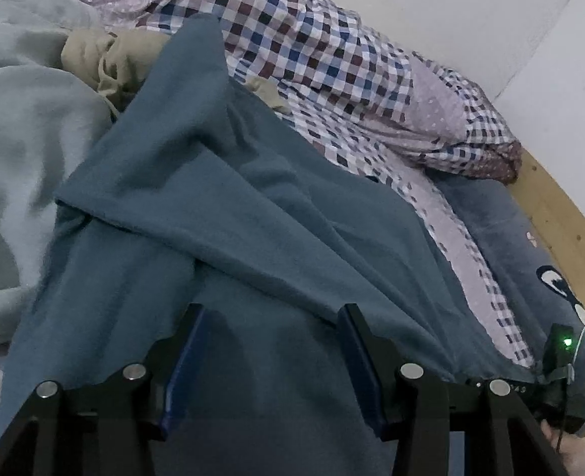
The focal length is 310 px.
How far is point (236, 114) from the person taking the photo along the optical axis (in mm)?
246

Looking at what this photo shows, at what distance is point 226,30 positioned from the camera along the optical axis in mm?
507

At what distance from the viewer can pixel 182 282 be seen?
127 mm

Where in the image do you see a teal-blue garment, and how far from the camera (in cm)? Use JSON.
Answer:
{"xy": [255, 205], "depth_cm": 17.4}

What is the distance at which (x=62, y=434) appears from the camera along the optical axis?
1.89 inches

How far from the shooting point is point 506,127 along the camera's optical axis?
86.7cm

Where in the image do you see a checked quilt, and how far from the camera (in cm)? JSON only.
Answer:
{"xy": [286, 29], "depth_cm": 53.9}

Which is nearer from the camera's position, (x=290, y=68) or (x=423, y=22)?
(x=290, y=68)

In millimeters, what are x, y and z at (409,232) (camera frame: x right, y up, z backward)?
(137, 6, -346)

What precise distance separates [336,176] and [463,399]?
0.263 m

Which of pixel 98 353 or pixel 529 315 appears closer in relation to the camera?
pixel 98 353

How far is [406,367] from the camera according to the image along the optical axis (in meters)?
0.077

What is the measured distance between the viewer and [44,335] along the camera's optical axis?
0.088 meters

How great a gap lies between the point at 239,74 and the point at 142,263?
0.508m

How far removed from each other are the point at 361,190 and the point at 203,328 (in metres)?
0.254

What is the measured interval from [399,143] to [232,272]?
2.543 feet

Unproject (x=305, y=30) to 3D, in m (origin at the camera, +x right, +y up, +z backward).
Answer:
(0.035, 0.436, -0.549)

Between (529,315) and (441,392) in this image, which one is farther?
(529,315)

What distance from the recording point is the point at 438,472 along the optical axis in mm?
44

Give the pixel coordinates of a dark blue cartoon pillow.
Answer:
(548, 280)
